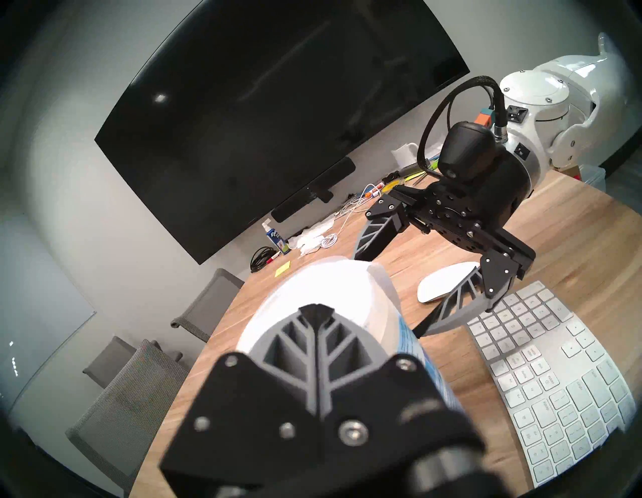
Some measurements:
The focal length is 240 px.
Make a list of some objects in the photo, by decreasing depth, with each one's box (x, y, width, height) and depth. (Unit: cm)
- gray mesh chair: [83, 336, 53, 53], 159.9 cm
- blue spray bottle: [262, 218, 28, 37], 117.7 cm
- white mug: [391, 143, 28, 25], 106.7 cm
- large black television: [96, 0, 372, 264], 100.4 cm
- gray mesh chair: [171, 269, 73, 73], 98.7 cm
- white cable: [320, 183, 56, 65], 92.6 cm
- gray mesh chair: [65, 340, 123, 154], 56.7 cm
- white computer mouse: [417, 262, 62, 41], 37.7 cm

